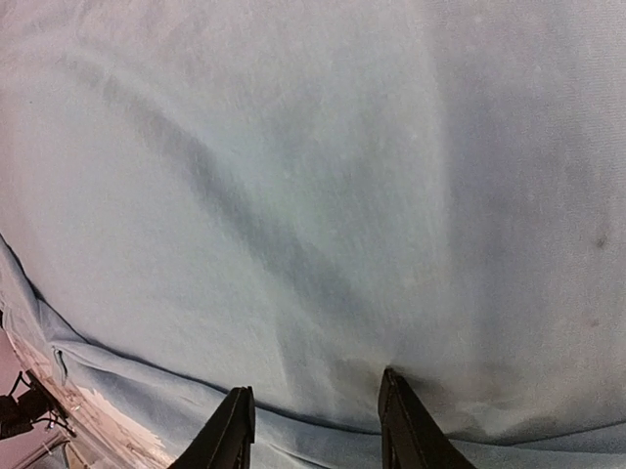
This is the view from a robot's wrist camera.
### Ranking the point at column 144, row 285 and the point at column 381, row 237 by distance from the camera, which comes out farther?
The point at column 144, row 285 is deeper.

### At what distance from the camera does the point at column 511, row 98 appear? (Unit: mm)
The point at column 511, row 98 sits about 60mm away.

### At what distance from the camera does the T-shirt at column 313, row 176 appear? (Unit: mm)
Depth: 87mm.

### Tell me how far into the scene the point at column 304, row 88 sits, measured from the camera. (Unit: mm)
I'd estimate 80mm.

